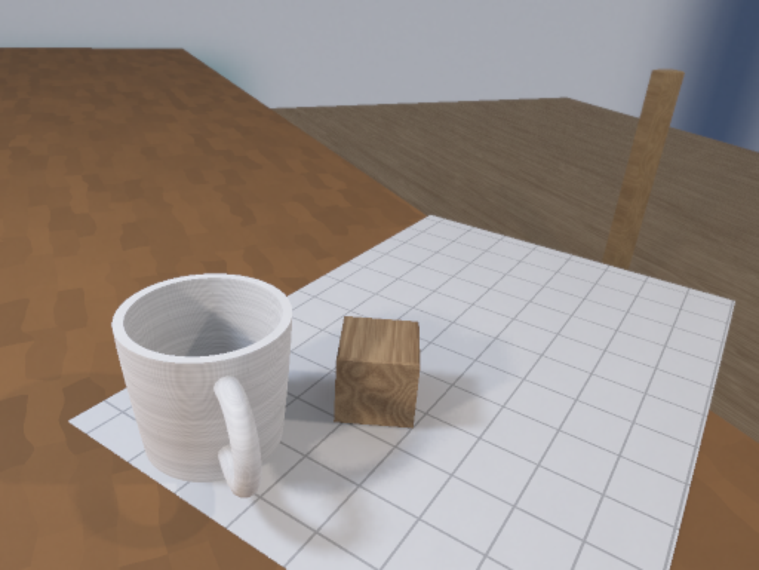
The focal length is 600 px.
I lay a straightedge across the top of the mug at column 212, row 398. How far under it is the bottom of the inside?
~6.1 centimetres
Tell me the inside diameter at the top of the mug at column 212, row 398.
~6.4 centimetres
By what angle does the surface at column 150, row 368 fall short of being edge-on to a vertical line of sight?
~2°
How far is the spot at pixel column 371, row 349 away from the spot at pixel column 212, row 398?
~8.0 centimetres
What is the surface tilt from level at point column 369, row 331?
~0°
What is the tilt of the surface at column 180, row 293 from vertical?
~2°
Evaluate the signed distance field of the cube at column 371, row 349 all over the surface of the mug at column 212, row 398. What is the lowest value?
~2.1 centimetres
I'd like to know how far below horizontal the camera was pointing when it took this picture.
~28°
